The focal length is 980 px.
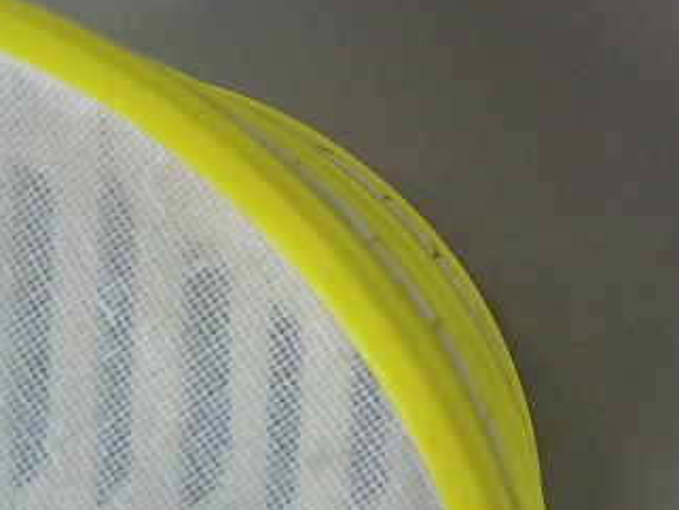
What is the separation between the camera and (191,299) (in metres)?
0.160

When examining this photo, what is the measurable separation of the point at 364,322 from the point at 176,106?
36mm

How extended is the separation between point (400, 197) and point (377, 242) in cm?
10.5

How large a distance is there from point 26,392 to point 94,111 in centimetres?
4.8

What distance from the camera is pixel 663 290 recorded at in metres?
0.242

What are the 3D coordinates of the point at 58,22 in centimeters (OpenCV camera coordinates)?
(-3.6, -3.0, 13.2)

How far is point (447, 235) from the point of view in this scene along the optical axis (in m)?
0.250

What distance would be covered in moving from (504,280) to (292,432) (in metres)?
0.105

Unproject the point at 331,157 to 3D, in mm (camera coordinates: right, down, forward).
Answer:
(-2, -23, 238)

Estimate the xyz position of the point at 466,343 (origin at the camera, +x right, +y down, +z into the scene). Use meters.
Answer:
(0.020, 0.014, 0.151)

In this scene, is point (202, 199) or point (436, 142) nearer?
point (202, 199)

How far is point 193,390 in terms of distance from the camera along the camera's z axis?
16.1cm

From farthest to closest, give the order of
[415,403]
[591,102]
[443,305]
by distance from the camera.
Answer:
[591,102] > [443,305] > [415,403]

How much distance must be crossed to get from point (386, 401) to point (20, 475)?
0.206ft

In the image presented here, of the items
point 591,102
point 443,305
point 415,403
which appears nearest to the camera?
point 415,403

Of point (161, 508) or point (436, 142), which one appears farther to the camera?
point (436, 142)

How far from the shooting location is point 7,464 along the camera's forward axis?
0.167m

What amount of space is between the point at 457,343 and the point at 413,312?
0.056 ft

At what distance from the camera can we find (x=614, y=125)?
0.796ft

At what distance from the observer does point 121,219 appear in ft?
0.525

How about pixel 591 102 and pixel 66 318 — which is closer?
pixel 66 318

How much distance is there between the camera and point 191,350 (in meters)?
0.161

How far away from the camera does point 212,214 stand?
0.510 feet
